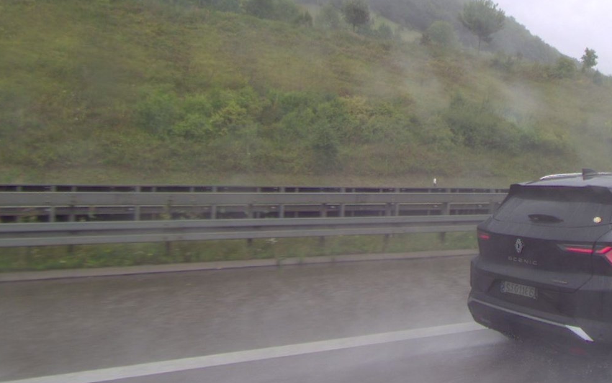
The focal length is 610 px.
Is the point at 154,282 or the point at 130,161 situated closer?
the point at 154,282

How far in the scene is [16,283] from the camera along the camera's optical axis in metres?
9.13

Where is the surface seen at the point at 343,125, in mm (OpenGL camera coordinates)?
(2498, 4064, -39053)

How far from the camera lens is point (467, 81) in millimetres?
59262

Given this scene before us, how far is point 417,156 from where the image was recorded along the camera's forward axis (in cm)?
3836

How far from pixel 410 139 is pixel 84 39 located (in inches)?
961

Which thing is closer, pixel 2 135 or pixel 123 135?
pixel 2 135

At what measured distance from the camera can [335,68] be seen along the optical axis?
176 feet

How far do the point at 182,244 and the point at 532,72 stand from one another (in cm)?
6697

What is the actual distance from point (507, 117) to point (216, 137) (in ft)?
74.4

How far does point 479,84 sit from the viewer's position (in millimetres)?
59790

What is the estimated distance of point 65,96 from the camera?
3544 cm

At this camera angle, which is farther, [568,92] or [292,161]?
[568,92]

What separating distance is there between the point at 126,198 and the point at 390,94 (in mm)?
37922

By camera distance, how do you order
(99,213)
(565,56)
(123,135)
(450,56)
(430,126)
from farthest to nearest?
(565,56) > (450,56) > (430,126) > (123,135) > (99,213)

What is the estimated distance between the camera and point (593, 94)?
67.2 metres

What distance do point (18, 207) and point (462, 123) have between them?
37224 mm

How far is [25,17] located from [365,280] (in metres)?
50.2

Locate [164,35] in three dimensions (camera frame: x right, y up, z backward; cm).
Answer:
(-1105, 1197, -5081)

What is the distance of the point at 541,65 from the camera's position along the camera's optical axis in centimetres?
7367

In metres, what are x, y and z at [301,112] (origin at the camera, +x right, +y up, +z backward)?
(-0.16, 4.91, -39.46)

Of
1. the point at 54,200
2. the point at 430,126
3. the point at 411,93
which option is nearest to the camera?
the point at 54,200

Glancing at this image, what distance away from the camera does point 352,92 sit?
158 feet
